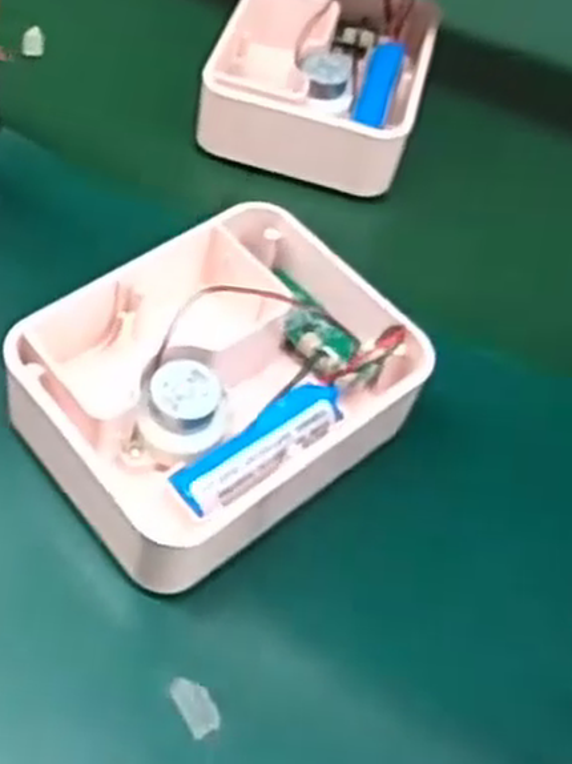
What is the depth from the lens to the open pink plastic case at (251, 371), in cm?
36.9
